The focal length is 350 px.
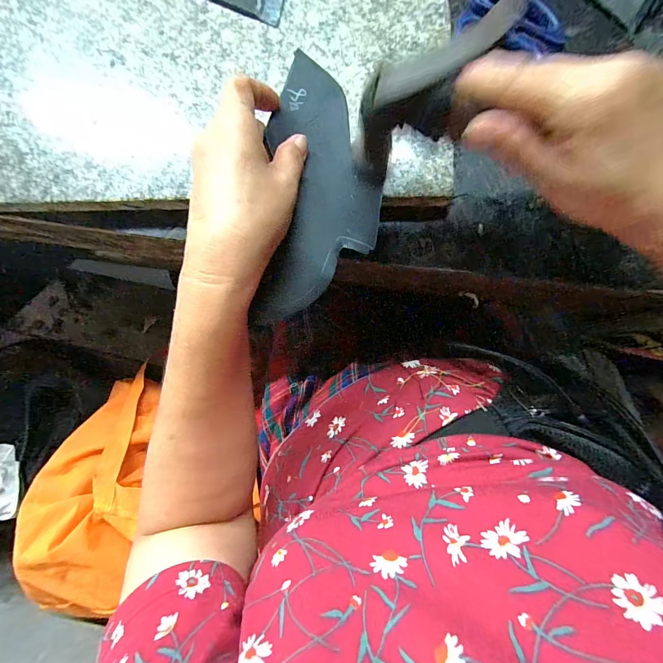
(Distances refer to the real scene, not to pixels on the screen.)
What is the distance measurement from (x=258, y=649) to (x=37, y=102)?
40.4 cm

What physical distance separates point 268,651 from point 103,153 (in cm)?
34.4

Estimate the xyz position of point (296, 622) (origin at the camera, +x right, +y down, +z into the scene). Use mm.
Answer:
(-18, 145, 174)

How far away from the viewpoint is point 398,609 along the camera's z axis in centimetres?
17.3

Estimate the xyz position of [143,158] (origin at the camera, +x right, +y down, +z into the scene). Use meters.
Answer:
(-0.144, -0.133, 0.268)

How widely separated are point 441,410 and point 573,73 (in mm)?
231

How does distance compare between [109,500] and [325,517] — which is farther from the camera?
[109,500]

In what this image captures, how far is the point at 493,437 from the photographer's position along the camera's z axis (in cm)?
28.0

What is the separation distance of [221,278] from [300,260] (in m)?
0.071

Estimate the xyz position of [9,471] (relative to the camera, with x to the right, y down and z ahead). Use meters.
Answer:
(-0.441, 0.192, 0.479)

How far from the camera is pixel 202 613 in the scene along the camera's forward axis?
0.630ft

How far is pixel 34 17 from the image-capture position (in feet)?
0.923

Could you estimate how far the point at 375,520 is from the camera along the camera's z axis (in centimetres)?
21.4

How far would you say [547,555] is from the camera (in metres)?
0.177

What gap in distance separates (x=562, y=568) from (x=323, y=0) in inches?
15.91

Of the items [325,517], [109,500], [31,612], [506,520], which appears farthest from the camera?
[31,612]

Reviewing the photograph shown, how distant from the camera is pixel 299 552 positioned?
0.210m

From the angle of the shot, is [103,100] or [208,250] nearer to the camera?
[208,250]

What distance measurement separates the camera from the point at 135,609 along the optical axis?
0.200 metres

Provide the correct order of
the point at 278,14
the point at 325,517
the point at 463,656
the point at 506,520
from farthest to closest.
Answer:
the point at 278,14 > the point at 325,517 > the point at 506,520 > the point at 463,656

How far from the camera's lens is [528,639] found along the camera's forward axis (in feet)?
0.502

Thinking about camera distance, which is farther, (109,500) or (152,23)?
(109,500)

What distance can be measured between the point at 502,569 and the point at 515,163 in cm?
21.5
